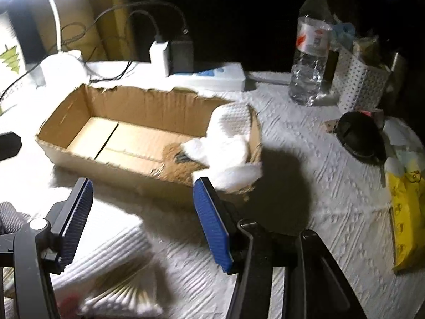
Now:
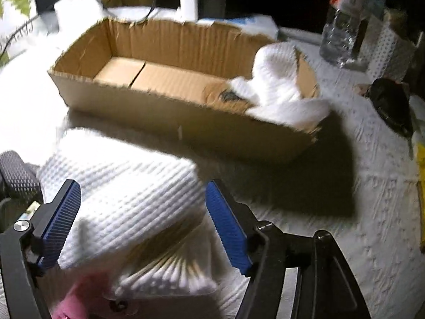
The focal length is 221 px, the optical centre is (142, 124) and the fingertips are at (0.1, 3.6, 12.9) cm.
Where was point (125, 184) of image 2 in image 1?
[89, 235]
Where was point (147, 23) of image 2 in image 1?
[117, 89]
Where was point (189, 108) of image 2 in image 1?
[139, 176]
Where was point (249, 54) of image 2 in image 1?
[205, 114]
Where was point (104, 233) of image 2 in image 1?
[73, 267]
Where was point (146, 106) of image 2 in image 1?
[110, 172]
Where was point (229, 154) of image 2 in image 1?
[183, 207]
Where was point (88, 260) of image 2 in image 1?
[63, 286]
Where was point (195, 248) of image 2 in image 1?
[144, 281]
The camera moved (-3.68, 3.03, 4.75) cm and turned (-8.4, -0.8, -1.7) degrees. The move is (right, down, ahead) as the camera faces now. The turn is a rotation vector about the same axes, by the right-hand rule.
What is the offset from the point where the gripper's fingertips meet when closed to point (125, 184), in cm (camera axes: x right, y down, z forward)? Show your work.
Match in image 1: (89, 235)
Lens distortion: too large to triangulate
Estimated depth ≈ 14.3 cm
Right of the camera = (x - centre x) * depth / focal length = (125 - 142) * 14.3 / 221 = -1.1 cm
Down from the camera = (y - centre y) * depth / focal length = (184 - 124) * 14.3 / 221 = 3.9 cm
From the fingertips = (right, down, depth) - fingertips = (-1.1, 3.9, 14.3) - (0.1, 3.6, 12.9) = (-1.2, 0.3, 1.4) cm
Would the fingertips close on that exact spot? maybe
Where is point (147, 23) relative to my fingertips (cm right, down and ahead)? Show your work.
Match in image 1: (117, 89)
Lens distortion: too large to triangulate
Estimated depth ≈ 25.9 cm
Right of the camera ≈ 0.5 cm
Down from the camera ≈ -12.8 cm
From the fingertips = (right, down, depth) - fingertips = (0.5, -12.8, 25.9) - (0.1, 3.6, 12.9) = (0.4, -16.4, 13.0) cm
Would the fingertips close on that exact spot? no
